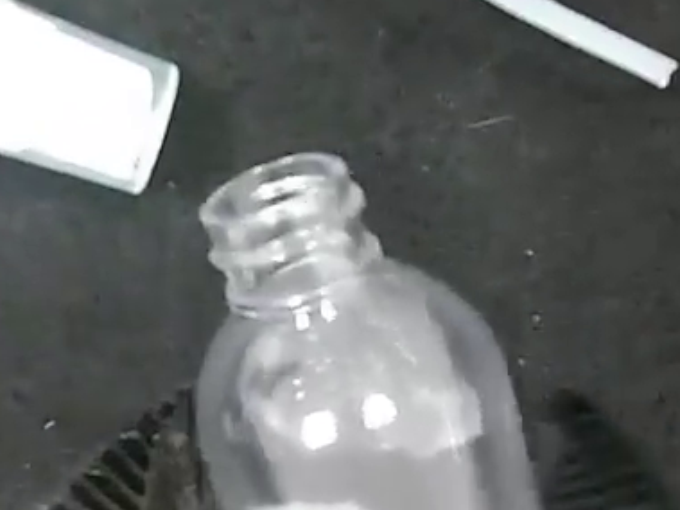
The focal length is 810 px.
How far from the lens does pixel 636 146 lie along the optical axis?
4.94 inches

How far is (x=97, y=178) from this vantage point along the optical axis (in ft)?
0.35

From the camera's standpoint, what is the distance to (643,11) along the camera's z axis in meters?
0.12

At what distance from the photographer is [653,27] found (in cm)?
11.9

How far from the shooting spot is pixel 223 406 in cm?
11.9

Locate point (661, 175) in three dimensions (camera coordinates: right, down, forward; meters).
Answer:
(0.048, -0.012, 0.128)

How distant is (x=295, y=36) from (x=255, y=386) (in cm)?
4.9

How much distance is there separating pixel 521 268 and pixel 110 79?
0.07m

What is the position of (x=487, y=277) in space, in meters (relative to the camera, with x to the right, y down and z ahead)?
(0.023, 0.004, 0.131)

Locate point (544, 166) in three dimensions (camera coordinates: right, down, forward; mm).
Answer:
(30, -13, 125)

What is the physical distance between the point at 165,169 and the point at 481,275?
2.03 inches

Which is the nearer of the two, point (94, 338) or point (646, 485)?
point (646, 485)

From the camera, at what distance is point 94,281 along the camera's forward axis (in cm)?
12.2

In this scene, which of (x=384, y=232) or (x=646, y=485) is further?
(x=384, y=232)

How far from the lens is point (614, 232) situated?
0.429ft

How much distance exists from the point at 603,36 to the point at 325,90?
0.04 metres

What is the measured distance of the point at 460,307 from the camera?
13.0cm

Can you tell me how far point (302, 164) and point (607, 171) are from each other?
0.151 ft

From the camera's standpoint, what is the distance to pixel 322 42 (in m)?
0.11
